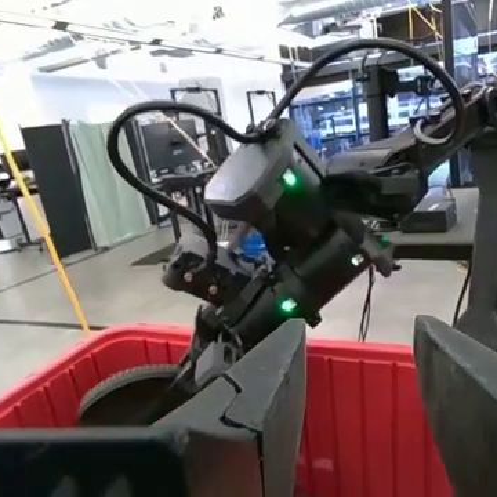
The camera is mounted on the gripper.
The in-plane displacement between the gripper axis and the bin located at [369, 453] amounts to 4.5 cm right and 29.7 cm down.
To be level with the bin located at [369, 453], the gripper must still advance 26.6 cm.
